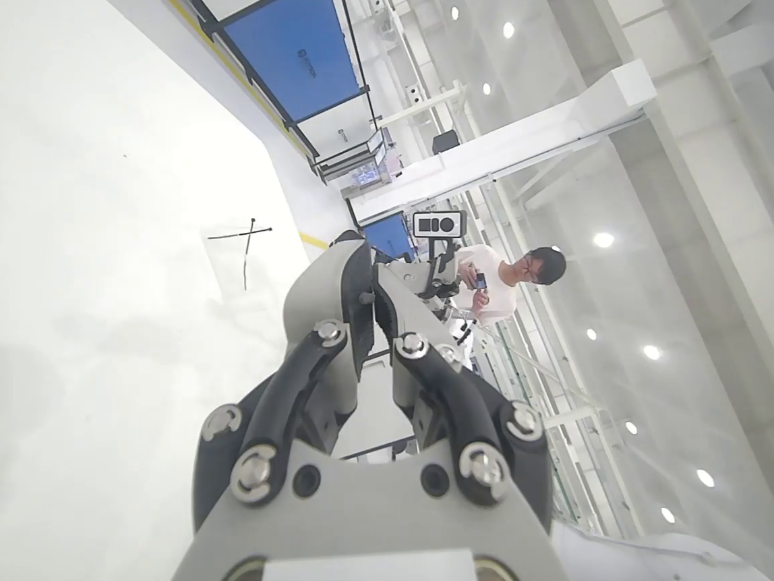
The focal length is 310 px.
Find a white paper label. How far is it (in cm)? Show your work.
Position in the image: (422, 574)
Endpoints: (263, 574), (474, 574)
Span in pixels = 474 − 263 = 211 px
True span ≈ 3.5 cm
Depth = focal length × true span ÷ span in pixels = 310 × 3.5 ÷ 211 = 5.1 cm
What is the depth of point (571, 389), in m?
4.588
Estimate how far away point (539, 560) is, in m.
0.051
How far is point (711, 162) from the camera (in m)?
2.414
